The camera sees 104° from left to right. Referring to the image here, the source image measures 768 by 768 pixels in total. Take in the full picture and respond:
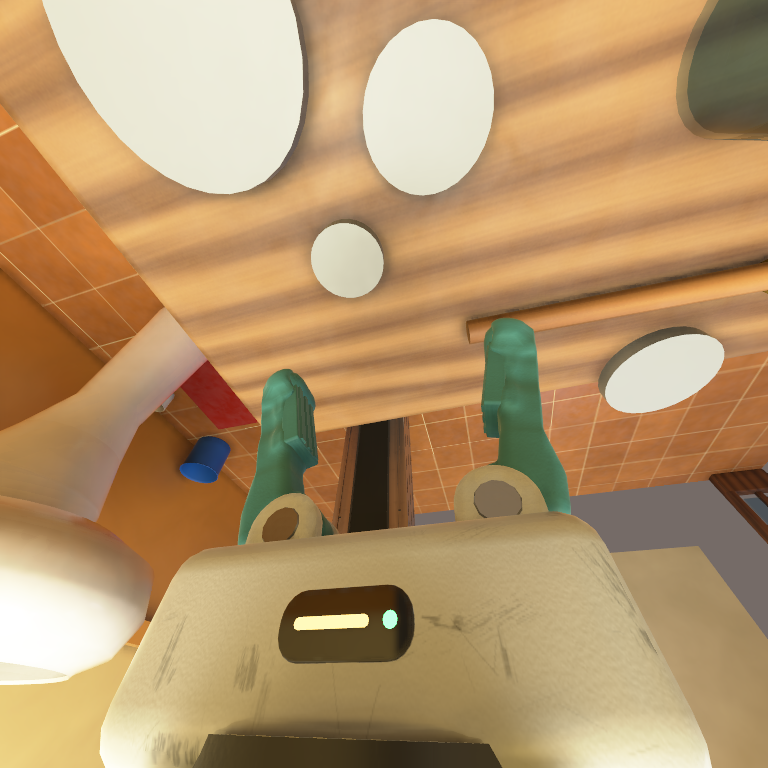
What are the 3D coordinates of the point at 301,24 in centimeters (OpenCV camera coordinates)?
(-4.5, -19.5, 16.1)

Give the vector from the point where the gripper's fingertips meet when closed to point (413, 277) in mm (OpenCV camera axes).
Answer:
(22, -82, 127)

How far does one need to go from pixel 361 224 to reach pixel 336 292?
0.05 meters

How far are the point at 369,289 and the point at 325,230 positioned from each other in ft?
0.17

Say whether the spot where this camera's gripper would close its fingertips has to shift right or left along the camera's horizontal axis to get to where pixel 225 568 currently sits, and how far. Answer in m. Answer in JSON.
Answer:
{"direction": "left", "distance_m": 0.030}

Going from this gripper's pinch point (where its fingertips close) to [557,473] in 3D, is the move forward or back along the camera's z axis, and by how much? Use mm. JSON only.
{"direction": "back", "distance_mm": 59}

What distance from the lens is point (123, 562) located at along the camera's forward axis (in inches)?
19.47

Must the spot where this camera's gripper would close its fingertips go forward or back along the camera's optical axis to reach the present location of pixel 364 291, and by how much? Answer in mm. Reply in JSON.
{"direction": "forward", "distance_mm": 121}

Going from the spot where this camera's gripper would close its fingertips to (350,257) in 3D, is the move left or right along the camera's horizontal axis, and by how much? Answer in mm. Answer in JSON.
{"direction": "left", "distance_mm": 29}

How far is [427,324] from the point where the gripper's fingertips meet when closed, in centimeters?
16.7

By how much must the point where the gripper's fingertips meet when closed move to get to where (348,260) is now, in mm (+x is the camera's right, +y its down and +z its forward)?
(-31, -87, 105)

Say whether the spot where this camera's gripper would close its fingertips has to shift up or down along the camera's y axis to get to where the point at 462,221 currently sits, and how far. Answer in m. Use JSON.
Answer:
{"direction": "up", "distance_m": 0.114}

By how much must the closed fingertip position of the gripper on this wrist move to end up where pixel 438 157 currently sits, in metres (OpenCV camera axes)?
(0.031, -0.134, 0.063)

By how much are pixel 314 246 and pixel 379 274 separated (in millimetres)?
53

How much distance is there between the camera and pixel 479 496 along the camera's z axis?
0.06m

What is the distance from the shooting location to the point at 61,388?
4.023 feet

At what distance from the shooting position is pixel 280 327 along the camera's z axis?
28.3 centimetres

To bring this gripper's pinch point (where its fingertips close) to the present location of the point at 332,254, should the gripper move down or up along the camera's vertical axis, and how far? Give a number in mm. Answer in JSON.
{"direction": "up", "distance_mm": 91}

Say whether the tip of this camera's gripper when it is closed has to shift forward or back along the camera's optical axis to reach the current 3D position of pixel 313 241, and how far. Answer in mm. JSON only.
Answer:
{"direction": "forward", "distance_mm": 110}

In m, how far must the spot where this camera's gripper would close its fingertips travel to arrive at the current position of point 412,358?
0.18
